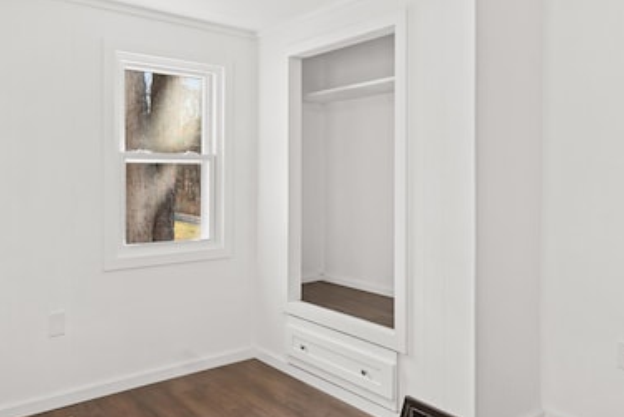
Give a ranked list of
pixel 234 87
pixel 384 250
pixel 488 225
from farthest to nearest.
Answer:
pixel 384 250 → pixel 234 87 → pixel 488 225

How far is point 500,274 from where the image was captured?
8.84 feet

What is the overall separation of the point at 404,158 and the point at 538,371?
1.36 m

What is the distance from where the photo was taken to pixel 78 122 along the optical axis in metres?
3.00

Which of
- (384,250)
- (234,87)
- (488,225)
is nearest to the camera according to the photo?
(488,225)

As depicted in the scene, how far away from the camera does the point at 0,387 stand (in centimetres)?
282

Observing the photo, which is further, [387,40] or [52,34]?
[387,40]

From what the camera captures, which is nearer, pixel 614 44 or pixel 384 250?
pixel 614 44

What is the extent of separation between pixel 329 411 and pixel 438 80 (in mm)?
1906

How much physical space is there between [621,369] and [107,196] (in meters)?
2.90

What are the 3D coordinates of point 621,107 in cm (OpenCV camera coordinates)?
(149, -50, 266)

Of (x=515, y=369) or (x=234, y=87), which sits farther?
(x=234, y=87)

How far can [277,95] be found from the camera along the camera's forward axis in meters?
3.63

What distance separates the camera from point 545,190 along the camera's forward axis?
296 cm

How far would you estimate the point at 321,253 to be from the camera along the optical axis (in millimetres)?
5080

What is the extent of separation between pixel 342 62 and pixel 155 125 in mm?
1774

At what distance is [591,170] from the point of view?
9.11ft

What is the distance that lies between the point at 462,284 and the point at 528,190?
685 mm

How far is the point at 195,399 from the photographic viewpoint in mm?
3185

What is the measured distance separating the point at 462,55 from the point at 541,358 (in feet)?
5.53

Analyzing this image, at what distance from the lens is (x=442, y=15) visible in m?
2.59

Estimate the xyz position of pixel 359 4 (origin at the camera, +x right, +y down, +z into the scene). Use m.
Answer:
(0.27, -1.18, 3.02)

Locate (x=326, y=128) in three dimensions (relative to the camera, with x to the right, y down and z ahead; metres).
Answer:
(0.12, -0.76, 4.97)
